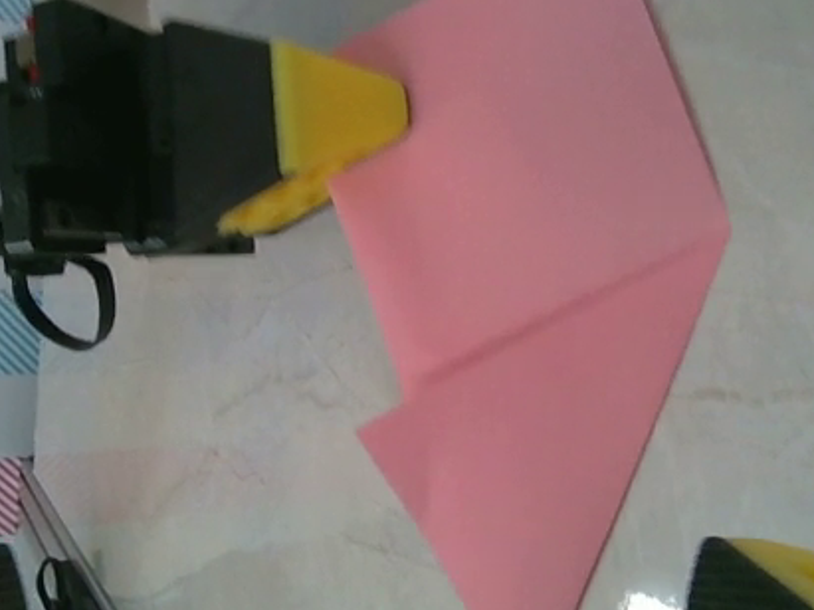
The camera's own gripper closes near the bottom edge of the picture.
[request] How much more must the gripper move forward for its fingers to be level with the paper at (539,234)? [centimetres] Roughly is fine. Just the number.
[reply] 12
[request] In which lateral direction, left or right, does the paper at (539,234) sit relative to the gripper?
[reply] right
